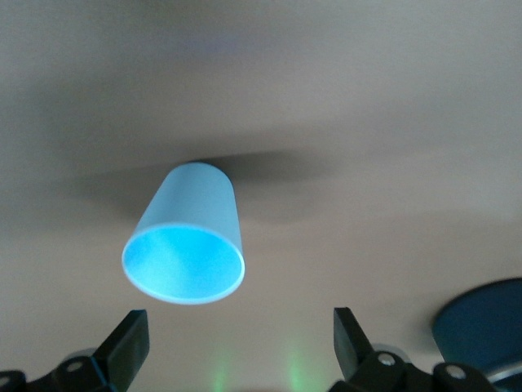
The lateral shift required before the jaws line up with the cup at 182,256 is 52 millimetres left.
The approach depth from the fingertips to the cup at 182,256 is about 86 millimetres.
